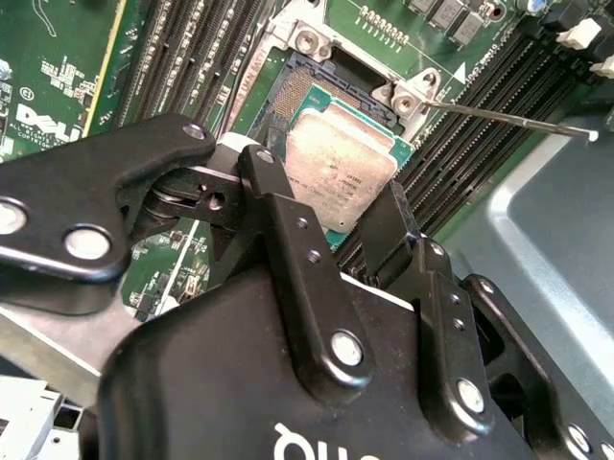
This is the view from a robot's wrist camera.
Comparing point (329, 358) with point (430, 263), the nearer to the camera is point (329, 358).
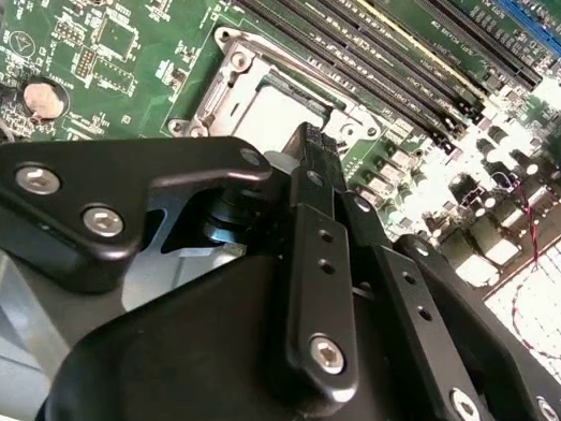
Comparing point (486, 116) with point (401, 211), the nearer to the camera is point (486, 116).
